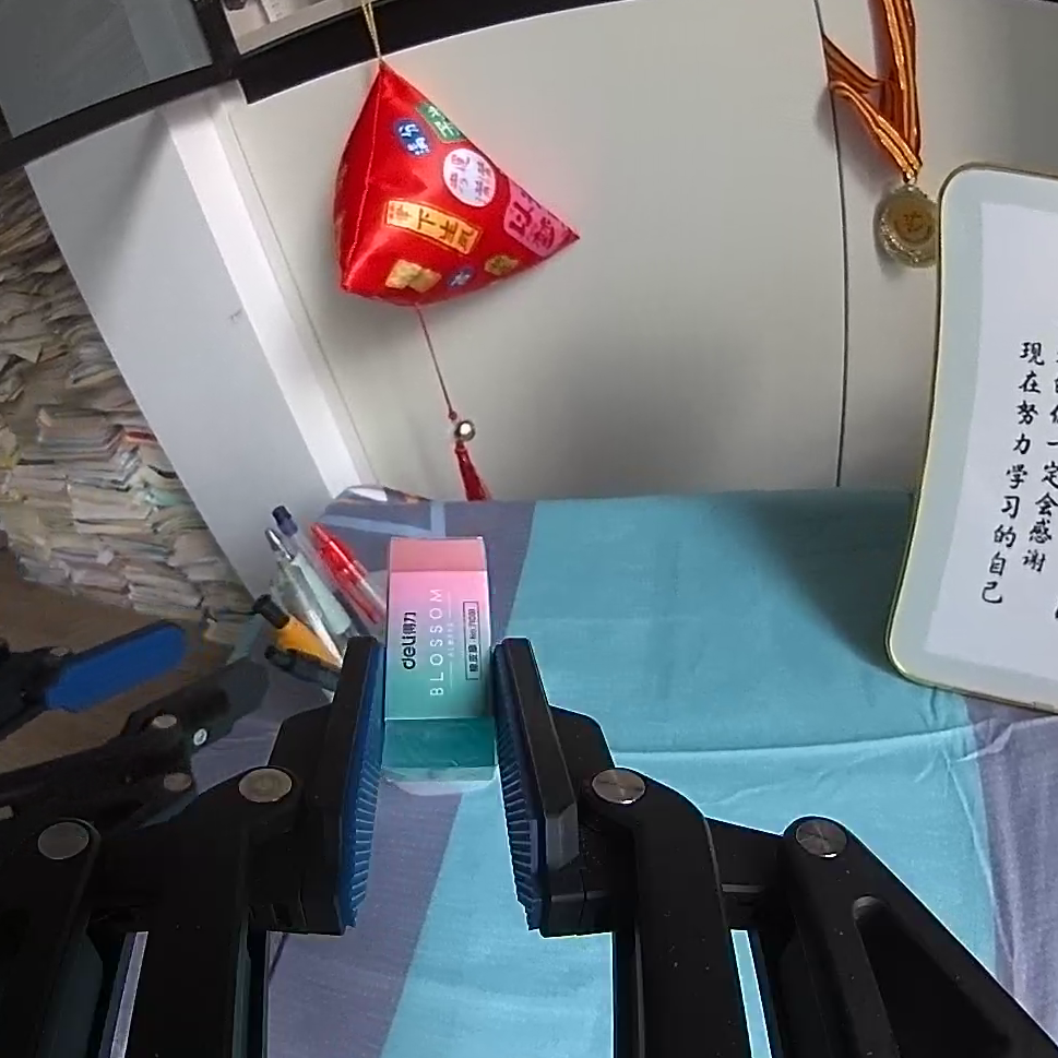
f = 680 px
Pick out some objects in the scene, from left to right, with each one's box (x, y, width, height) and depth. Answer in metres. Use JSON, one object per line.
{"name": "pen", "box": [254, 595, 79, 71], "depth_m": 0.249}
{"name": "pen", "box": [270, 558, 72, 108], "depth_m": 0.254}
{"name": "pen", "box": [310, 524, 77, 108], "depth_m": 0.292}
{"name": "red triangular sachet", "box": [334, 64, 245, 242], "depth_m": 0.433}
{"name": "gold medal", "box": [876, 183, 63, 85], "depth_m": 0.400}

